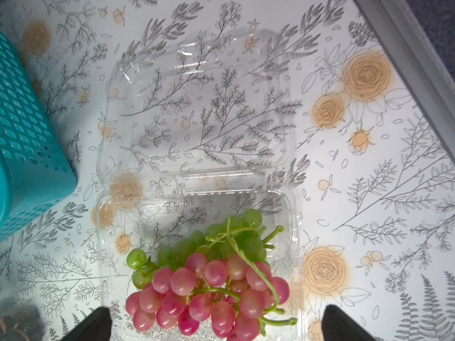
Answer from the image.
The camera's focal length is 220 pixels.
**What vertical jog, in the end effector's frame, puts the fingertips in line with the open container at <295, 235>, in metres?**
0.040 m down

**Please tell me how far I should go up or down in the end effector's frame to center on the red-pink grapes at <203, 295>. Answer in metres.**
0.051 m down

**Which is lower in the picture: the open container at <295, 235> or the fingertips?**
the fingertips

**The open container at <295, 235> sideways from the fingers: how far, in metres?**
0.078 m right

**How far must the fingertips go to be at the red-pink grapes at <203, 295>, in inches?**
3.0 in

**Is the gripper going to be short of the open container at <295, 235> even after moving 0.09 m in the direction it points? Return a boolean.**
true

